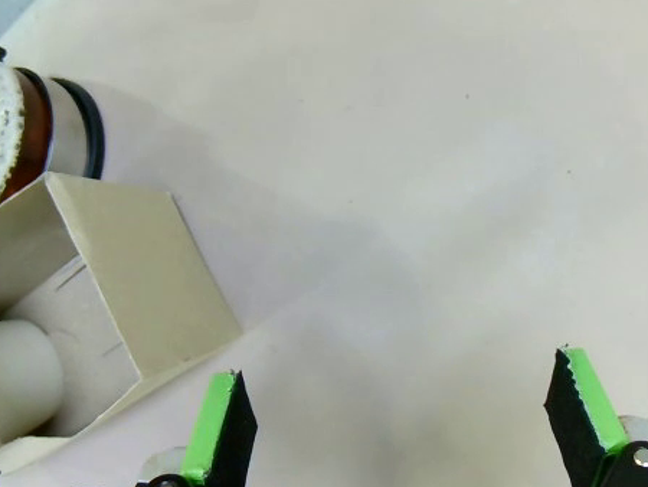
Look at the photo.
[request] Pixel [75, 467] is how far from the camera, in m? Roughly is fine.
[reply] 0.27 meters from the camera.
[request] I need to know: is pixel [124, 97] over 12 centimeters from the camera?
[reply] yes
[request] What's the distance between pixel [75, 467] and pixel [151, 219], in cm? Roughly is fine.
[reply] Estimated: 17 centimeters.
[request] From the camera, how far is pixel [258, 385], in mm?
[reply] Its depth is about 249 millimeters.
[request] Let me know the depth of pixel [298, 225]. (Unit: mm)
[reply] The camera is 249 millimeters from pixel [298, 225].
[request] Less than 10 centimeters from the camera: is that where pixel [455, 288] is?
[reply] no
